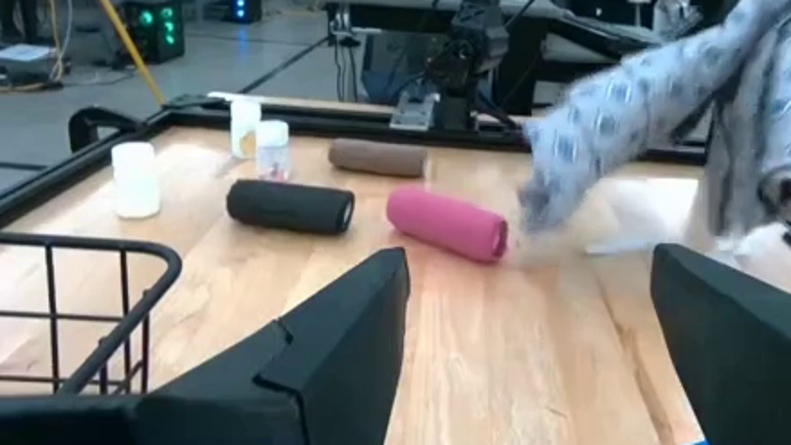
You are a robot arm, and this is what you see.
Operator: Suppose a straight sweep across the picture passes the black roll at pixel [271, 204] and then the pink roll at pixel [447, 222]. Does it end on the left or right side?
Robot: right
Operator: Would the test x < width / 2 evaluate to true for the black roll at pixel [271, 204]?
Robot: yes
